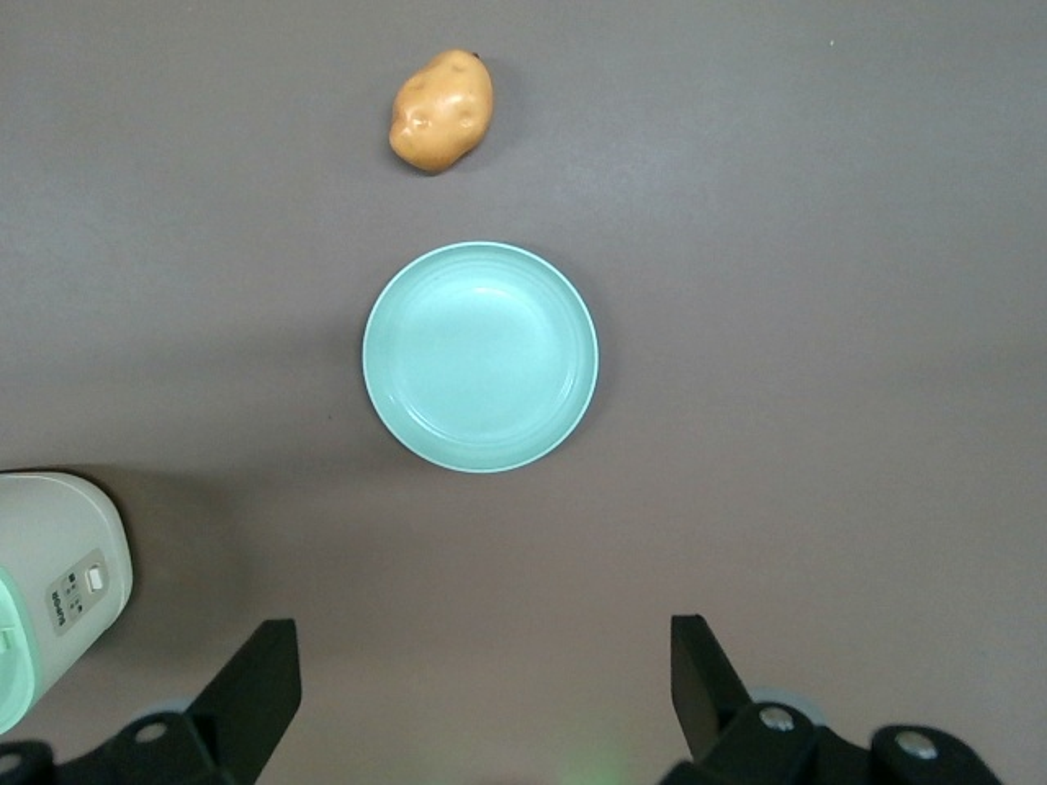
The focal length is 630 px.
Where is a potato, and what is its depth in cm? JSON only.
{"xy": [445, 105], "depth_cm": 46.6}
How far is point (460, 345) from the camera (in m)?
0.55
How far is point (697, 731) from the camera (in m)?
0.12
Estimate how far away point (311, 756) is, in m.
0.65
